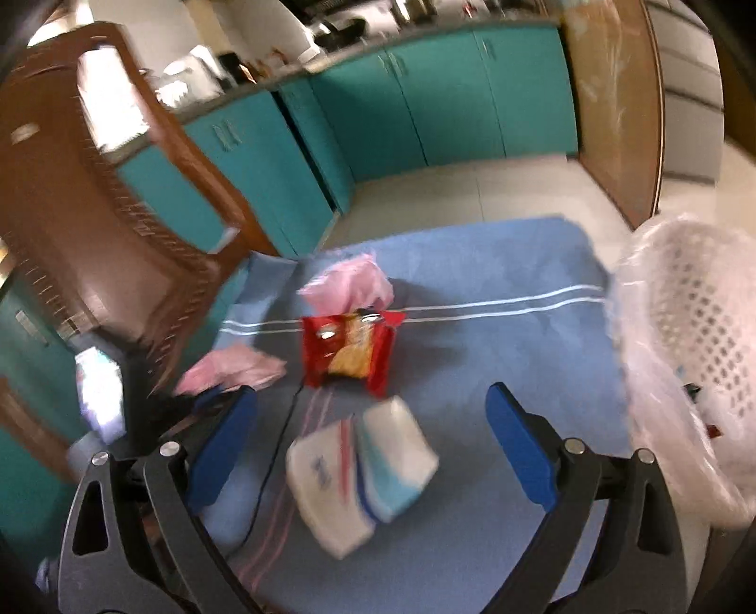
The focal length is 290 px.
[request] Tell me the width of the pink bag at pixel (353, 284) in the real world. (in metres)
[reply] about 0.043 m
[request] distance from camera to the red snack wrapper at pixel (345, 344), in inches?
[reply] about 9.2 in
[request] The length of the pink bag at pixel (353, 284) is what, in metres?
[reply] about 0.070 m
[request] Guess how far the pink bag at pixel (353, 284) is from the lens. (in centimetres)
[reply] about 23.9 cm
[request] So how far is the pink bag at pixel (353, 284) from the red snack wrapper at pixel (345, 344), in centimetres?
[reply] about 4.9 cm
